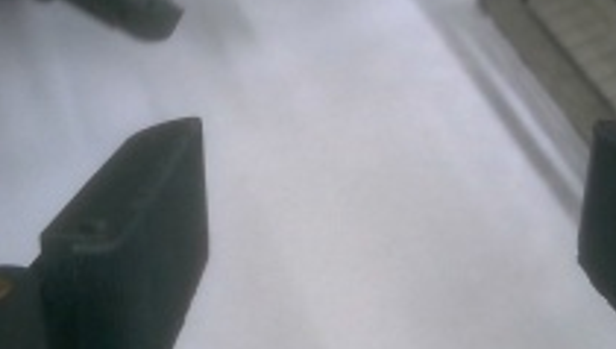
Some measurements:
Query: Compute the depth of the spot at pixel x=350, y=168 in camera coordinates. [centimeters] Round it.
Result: 27
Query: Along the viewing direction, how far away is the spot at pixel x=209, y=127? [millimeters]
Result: 279
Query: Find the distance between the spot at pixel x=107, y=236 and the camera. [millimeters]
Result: 69
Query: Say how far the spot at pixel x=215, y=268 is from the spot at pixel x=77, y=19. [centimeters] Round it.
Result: 15
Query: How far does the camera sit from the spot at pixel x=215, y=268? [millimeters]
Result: 249
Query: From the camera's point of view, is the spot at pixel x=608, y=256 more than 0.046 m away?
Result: Yes.
